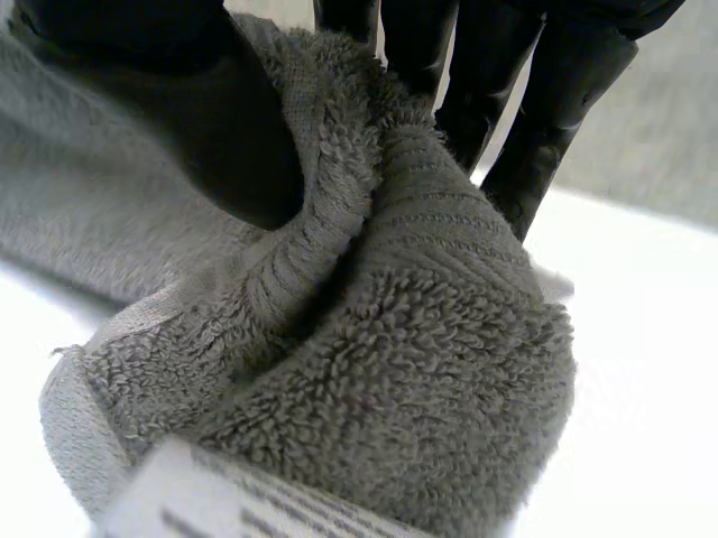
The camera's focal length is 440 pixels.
Q1. What's the camera depth reading for the spot at pixel column 573, row 260? Report lengths in cm. Digits only.
A1. 45.6

Q2. Measure how far the spot at pixel column 585, row 226 and the spot at pixel column 616, row 250 are from each other. Report lengths in cm. Digits only.
A2. 5.0

Q3. How far does the spot at pixel column 632, row 169 sit from the spot at pixel column 589, row 464? Report lengths in cm. Digits only.
A3. 50.5

Q4. So which is further, the spot at pixel column 623, row 89 or the spot at pixel column 589, row 464?
A4. spot at pixel column 623, row 89

Q5. I need to know which is nearer the camera, the spot at pixel column 583, row 479 or the spot at pixel column 632, row 169.
A5. spot at pixel column 583, row 479

Q6. How far does the spot at pixel column 585, row 226 lie from the point of view of this shot? Report lengths in cm. Digits only.
A6. 52.9

Q7. What's the z-distance of the spot at pixel column 616, row 250 from the camera? Report lengths in cm. Digits only.
A7. 49.2

Q8. How distant is the spot at pixel column 583, row 479 from the spot at pixel column 623, row 89? Report lengths in cm. Digits only.
A8. 54.0

